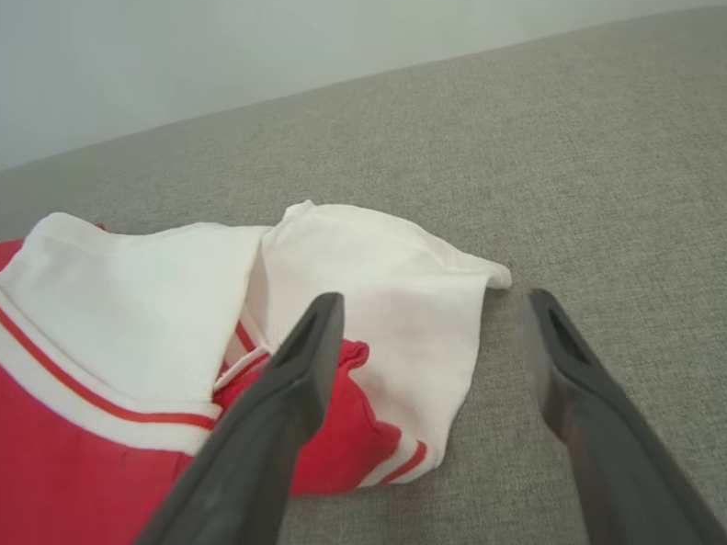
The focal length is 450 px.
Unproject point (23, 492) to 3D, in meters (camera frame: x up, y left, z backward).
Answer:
(-0.074, 0.113, -0.171)

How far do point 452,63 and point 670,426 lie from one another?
309mm

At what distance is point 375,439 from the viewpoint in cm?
13.2

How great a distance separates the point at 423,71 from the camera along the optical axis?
0.356 metres

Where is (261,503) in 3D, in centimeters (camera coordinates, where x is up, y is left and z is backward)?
(-3.4, 1.5, -7.0)

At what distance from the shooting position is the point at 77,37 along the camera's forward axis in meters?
0.533

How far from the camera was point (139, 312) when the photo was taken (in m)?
0.205

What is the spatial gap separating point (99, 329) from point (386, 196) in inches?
5.48

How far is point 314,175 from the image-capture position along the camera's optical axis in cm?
27.5

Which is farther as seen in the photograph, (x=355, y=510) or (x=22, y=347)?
(x=22, y=347)

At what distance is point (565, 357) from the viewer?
0.263ft

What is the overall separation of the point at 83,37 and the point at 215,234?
464mm

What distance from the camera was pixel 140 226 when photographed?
0.291 meters

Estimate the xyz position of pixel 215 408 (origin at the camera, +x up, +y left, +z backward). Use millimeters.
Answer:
(-46, 49, -165)

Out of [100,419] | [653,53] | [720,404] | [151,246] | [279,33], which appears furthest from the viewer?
[279,33]

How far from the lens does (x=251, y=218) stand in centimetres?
26.3

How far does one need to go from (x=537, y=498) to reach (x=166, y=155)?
33.0 cm

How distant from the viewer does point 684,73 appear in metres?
0.250

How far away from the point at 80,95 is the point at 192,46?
15.9cm

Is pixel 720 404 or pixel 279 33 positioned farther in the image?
pixel 279 33

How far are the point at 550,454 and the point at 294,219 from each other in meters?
0.140

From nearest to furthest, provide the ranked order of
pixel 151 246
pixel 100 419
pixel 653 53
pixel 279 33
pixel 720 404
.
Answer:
1. pixel 720 404
2. pixel 100 419
3. pixel 151 246
4. pixel 653 53
5. pixel 279 33

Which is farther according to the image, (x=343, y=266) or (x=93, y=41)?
(x=93, y=41)
